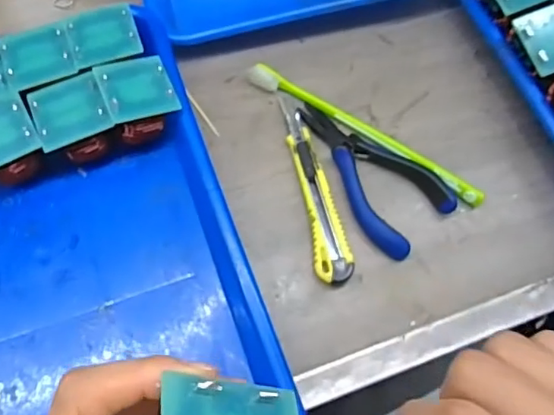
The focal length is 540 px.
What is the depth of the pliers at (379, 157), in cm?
38.1
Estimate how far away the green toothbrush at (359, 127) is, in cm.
39.9
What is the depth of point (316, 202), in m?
0.368
